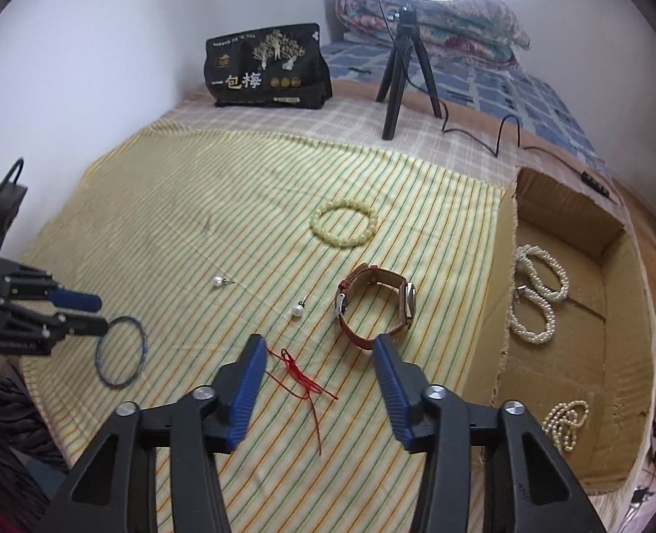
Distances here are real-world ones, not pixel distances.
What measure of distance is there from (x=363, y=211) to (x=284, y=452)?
21.6 cm

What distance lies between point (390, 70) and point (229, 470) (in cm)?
52.6

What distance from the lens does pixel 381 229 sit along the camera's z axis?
245 mm

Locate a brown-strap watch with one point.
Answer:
(374, 303)

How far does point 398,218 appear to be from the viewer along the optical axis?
0.25 metres

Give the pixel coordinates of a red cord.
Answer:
(303, 383)

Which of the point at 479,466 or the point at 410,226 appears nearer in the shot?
the point at 479,466

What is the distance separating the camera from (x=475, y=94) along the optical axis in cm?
51.8

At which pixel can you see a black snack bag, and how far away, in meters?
(268,66), 0.365 meters

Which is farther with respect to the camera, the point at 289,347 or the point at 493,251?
the point at 493,251

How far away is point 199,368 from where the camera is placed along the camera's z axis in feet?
0.59

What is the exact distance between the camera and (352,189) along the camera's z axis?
0.28m

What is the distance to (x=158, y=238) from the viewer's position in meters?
0.25

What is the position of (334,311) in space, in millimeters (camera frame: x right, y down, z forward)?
(5, 34, 201)

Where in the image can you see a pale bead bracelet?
(344, 221)

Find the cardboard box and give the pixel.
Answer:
(592, 374)

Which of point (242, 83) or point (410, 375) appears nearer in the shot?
point (410, 375)

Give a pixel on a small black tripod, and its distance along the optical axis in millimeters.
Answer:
(397,82), 304 millimeters

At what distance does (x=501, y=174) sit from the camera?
296 mm

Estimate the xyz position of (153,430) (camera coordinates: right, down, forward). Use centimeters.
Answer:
(-4.8, 4.6, 5.4)

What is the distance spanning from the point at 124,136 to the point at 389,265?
573 mm

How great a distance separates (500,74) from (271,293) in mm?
1130

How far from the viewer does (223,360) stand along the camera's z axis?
183 mm
